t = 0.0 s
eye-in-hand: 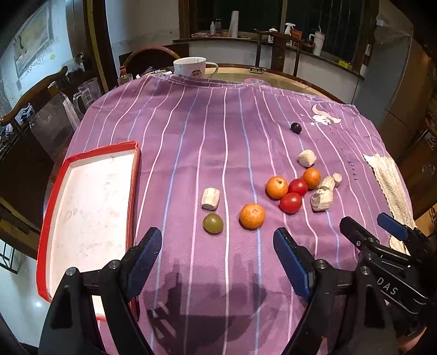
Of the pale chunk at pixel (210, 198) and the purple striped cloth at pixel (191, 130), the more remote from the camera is the purple striped cloth.
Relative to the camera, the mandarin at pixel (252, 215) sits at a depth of 0.21 m.
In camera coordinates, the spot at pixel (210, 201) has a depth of 0.23 m.
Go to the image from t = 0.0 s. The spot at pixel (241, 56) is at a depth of 1.22 m.
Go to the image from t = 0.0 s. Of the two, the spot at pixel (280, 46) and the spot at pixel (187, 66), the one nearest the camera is the spot at pixel (187, 66).
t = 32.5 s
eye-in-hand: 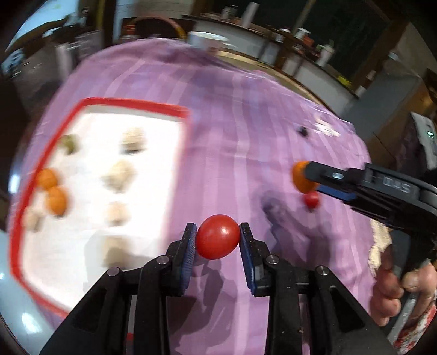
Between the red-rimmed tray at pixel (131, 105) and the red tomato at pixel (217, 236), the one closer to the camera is the red tomato.
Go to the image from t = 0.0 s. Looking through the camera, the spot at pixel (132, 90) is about 0.38 m away.
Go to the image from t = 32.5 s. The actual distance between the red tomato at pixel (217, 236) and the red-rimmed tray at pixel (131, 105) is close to 0.25 m.
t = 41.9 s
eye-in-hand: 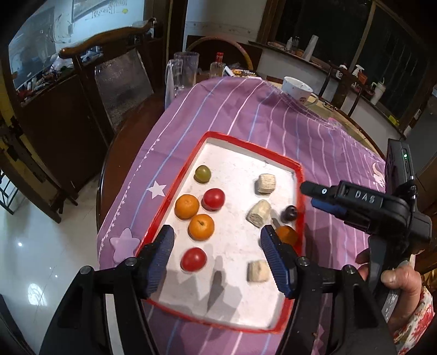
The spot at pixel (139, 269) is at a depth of 0.07 m.
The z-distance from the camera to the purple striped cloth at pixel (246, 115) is 0.38 m.
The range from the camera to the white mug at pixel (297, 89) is 0.40 m.
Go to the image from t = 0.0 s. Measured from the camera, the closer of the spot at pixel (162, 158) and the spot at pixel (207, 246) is the spot at pixel (207, 246).
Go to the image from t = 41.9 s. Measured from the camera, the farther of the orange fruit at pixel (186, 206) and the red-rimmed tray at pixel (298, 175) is the red-rimmed tray.
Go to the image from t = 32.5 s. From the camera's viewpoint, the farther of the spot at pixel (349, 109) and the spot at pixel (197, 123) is the spot at pixel (349, 109).
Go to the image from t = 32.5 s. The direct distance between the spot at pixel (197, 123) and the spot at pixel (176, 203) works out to 0.14 m.
